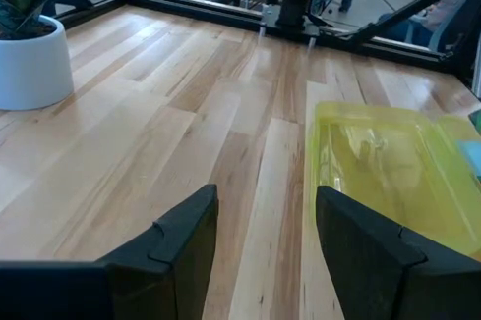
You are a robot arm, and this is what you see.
Q1. Before grasping, in my camera's picture, do I need to go up or down to point straight at the small potted spiky plant?
A1. up

Q2. State the distance between the gripper fingertips and the white pot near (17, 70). I need it in cm.
A2. 31.5

Q3. Could you tell me how far to the left or right the small potted spiky plant is from the fingers, in cm? Count right as positive.
A3. -23.7

